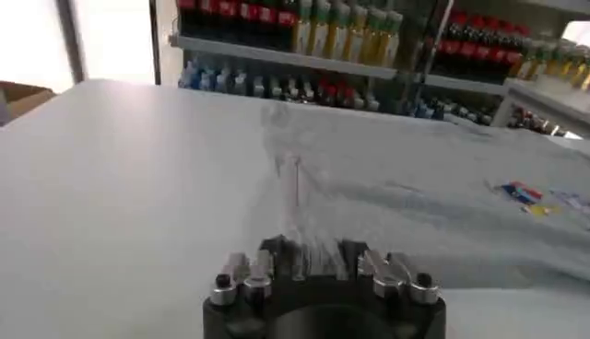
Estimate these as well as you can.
> I'm trying to tell which is farther from the camera, pixel (162, 252) or pixel (472, 87).
pixel (472, 87)
> I'm trying to tell which is farther from the camera, pixel (439, 118) or pixel (141, 90).
pixel (439, 118)
> I'm trying to tell which is farther from the camera, pixel (215, 188) or pixel (38, 77).
pixel (38, 77)
> What's the distance to pixel (368, 33) from the camera position in metres? Digits only.
1.172
